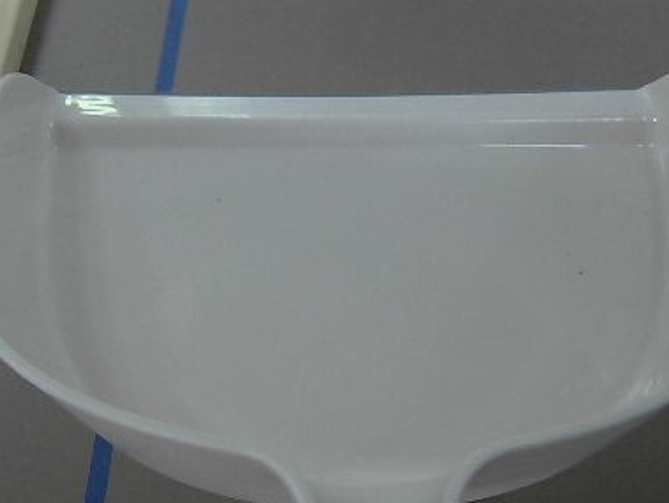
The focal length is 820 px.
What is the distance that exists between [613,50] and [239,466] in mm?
356

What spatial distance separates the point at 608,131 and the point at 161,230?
148mm

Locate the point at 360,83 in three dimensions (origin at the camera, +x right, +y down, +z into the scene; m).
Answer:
(0.014, -0.090, 0.448)

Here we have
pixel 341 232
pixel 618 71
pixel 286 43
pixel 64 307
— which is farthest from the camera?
pixel 286 43

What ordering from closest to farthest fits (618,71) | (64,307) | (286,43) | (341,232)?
(64,307) < (341,232) < (618,71) < (286,43)

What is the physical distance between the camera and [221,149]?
10.65 inches

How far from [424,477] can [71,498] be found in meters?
0.244

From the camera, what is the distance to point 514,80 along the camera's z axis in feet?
1.434

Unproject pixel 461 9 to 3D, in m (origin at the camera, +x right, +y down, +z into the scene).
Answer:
(0.069, -0.131, 0.455)

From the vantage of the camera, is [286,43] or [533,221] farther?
[286,43]

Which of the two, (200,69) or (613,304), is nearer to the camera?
(613,304)

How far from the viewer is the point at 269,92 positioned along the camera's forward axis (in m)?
0.454

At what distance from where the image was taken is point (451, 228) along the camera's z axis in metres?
0.257

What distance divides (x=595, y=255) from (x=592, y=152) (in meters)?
0.039

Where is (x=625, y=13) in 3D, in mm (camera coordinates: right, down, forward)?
(153, -125, 442)

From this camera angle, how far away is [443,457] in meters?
0.220

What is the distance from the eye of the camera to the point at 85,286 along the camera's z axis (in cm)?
24.2

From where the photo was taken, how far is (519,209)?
260 mm

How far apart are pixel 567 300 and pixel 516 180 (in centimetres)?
4.4

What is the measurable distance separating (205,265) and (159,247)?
0.051ft

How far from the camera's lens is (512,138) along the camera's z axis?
0.273 meters

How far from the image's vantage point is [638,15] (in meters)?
0.441
